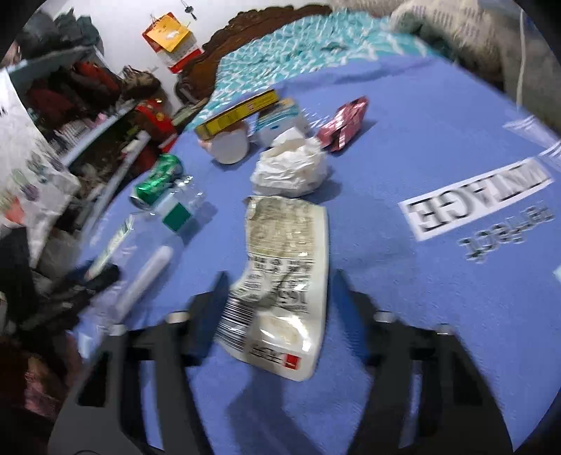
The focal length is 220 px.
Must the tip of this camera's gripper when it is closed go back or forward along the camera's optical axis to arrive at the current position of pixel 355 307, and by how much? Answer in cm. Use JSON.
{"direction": "back", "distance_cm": 4.7}

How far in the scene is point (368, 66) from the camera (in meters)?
0.338

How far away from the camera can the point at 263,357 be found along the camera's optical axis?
0.361 ft

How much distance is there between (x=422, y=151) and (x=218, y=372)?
0.245m

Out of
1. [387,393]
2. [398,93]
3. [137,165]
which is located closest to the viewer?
[387,393]

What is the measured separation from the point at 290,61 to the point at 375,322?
3.713 ft

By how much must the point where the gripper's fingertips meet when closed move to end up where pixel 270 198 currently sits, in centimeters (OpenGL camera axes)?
(-0.9, 5.6, -2.8)

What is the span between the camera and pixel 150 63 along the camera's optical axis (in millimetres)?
1418

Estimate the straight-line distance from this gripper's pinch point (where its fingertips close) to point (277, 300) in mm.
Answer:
11

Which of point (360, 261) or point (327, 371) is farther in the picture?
point (360, 261)

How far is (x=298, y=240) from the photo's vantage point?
0.475ft

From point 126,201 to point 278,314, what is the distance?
1.958ft

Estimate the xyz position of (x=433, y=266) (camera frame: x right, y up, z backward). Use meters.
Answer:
(0.090, -0.025, -0.102)

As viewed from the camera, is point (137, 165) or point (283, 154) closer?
point (283, 154)

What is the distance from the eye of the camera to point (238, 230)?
0.196 meters

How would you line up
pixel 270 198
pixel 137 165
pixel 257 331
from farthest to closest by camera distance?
pixel 137 165, pixel 270 198, pixel 257 331

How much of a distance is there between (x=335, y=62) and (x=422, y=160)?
485 millimetres

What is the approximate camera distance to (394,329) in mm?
65

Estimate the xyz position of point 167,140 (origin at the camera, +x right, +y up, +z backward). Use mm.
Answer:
(-1056, 789, -1716)

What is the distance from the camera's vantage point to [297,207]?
16.0 cm

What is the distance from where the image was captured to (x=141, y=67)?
1.406 meters

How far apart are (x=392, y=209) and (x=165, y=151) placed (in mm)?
2111

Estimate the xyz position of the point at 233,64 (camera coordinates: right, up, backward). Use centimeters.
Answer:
(-39.9, 136.7, -143.5)

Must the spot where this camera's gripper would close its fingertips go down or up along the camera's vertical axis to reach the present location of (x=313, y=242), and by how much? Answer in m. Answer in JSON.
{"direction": "up", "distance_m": 0.025}

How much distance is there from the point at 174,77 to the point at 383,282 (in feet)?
7.945

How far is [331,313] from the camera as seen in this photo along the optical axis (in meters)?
0.116

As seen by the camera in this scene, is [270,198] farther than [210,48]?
No
